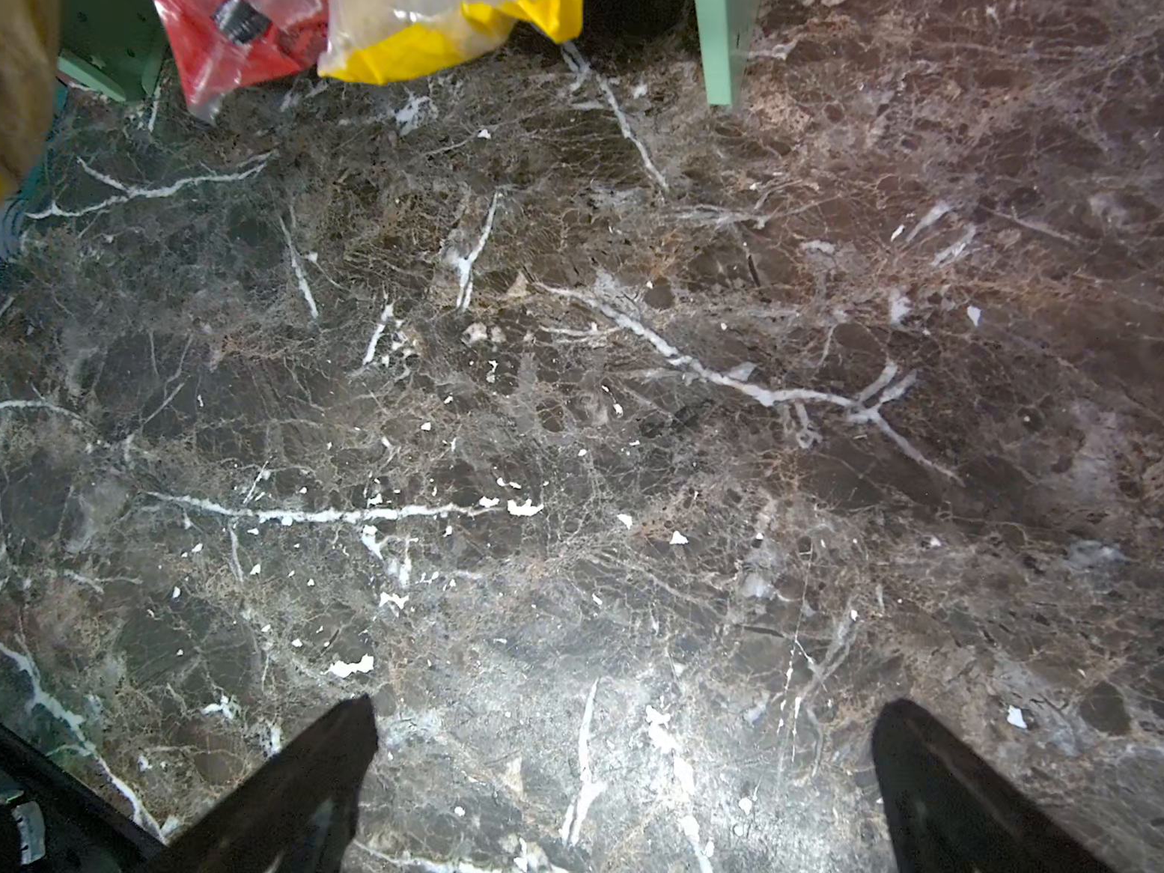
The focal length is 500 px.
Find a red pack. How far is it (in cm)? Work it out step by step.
Pixel: (245, 25)
Opposite edges: (171, 47), (323, 47)
Size in the image = 323 − 171 = 152 px
Real size ≈ 4.9 cm
Depth = focal length × real size ÷ size in the image = 500 × 4.9 ÷ 152 = 16.1 cm
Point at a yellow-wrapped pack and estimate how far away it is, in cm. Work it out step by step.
Pixel: (410, 25)
Opposite edges: (329, 29), (580, 29)
Size in the image = 580 − 329 = 251 px
Real size ≈ 7.3 cm
Depth = focal length × real size ÷ size in the image = 500 × 7.3 ÷ 251 = 14.5 cm
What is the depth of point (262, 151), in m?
0.374
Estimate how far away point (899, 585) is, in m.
0.217
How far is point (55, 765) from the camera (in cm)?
34.6
